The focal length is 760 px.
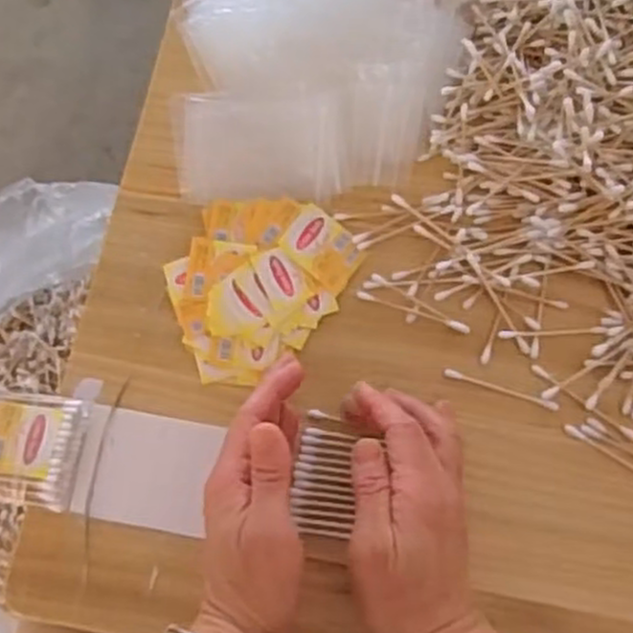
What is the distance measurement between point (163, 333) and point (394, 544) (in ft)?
0.621

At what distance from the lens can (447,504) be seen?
399mm

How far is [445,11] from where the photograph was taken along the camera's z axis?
51.2cm

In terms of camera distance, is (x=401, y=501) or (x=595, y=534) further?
(x=595, y=534)

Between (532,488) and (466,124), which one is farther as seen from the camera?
(466,124)

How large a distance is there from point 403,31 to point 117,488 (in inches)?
13.49

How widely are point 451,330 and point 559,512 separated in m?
0.121

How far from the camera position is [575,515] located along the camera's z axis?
1.497ft

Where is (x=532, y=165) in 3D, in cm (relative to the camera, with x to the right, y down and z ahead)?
(14.3, -10.0, 49.4)

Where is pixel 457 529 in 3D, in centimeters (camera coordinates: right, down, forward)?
(7.1, 10.7, 39.9)

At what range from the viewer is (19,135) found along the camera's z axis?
3.576ft

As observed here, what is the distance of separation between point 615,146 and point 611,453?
192 mm

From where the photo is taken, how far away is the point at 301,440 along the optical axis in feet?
1.504

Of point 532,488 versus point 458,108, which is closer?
point 532,488

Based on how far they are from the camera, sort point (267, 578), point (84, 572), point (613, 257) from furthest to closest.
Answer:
point (613, 257) → point (84, 572) → point (267, 578)

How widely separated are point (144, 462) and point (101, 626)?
3.48 inches

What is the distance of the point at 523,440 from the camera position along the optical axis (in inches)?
18.37

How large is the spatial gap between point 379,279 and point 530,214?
4.40 inches

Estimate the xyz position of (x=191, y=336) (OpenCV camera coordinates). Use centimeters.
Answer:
(-7.7, 1.2, 47.0)

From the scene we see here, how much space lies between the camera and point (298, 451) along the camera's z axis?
0.457 meters

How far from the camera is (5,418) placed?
1.458ft

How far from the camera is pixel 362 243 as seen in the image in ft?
1.617

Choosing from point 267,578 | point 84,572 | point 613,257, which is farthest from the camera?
point 613,257
